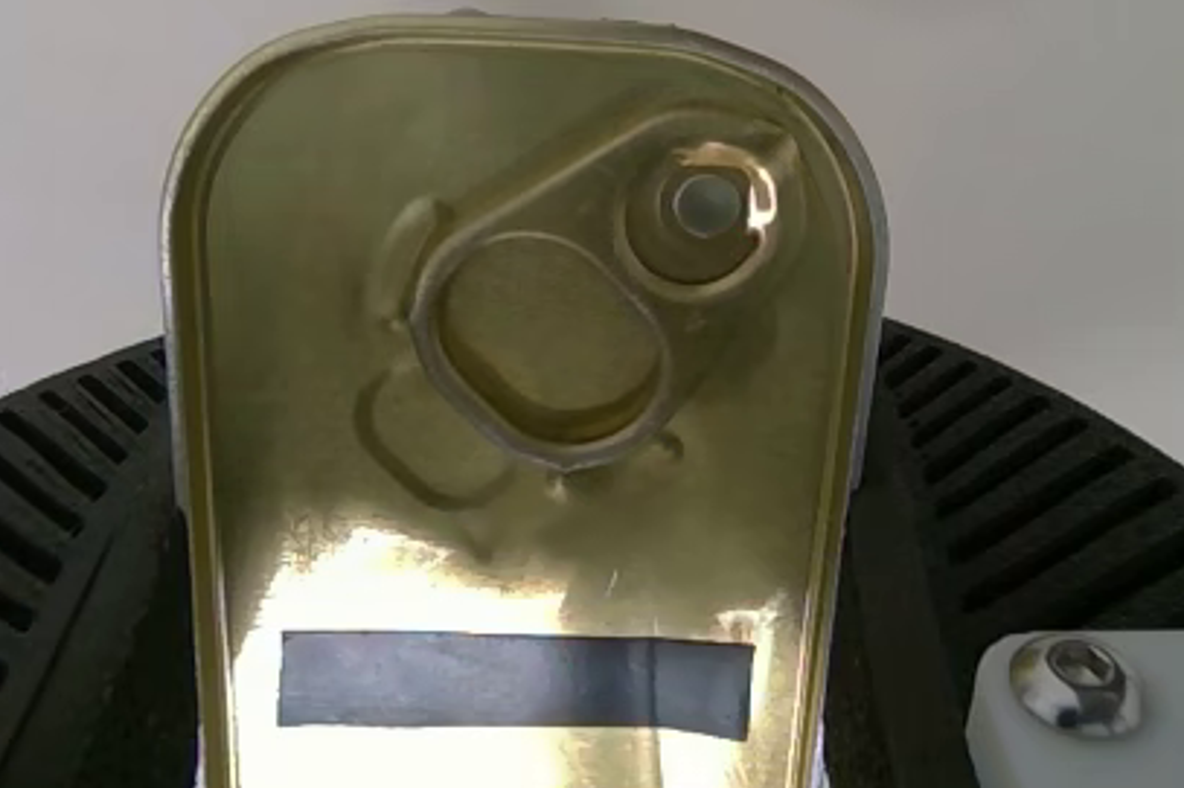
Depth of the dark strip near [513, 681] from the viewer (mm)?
93
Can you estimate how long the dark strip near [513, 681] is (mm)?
38
